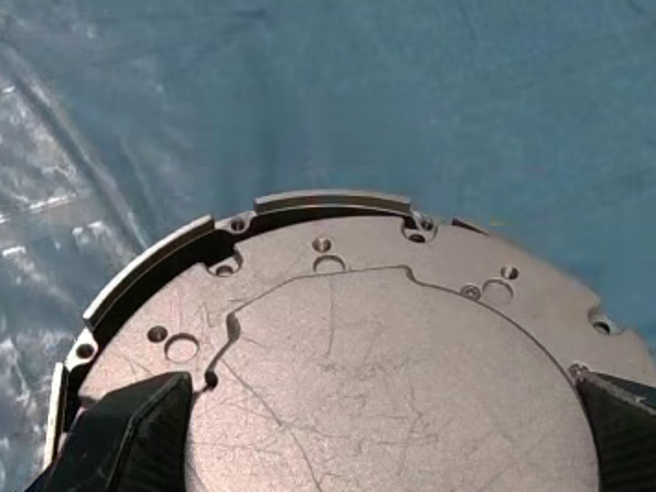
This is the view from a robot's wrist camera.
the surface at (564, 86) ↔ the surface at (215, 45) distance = 9 centimeters
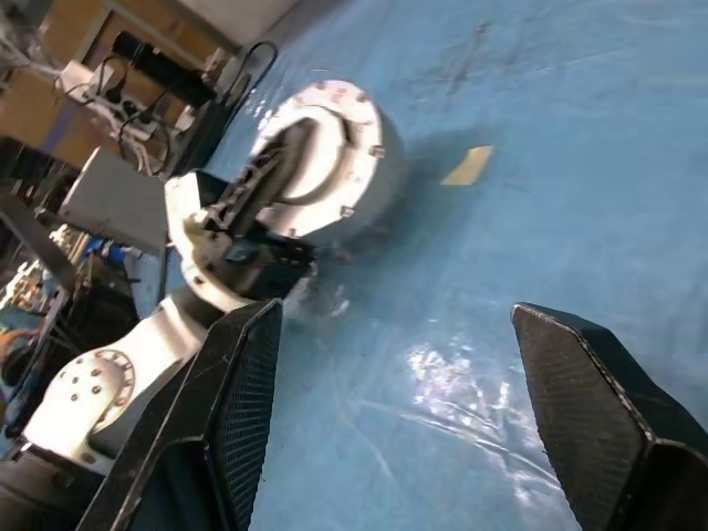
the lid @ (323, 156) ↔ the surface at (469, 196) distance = 8 centimeters
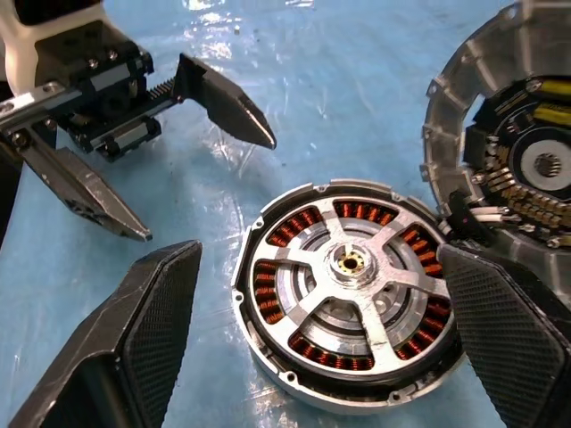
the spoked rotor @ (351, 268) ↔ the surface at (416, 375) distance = 4 centimeters
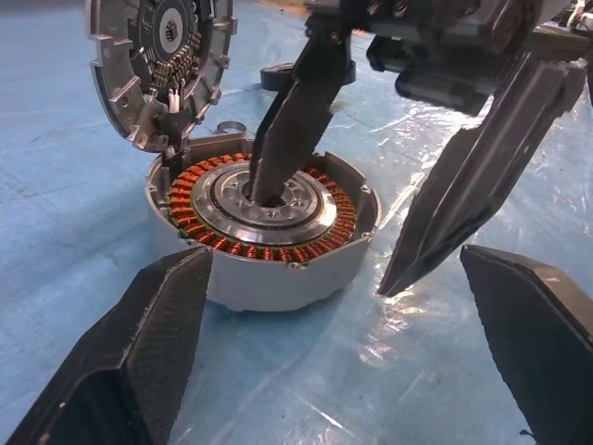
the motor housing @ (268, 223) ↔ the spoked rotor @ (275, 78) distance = 21 centimeters
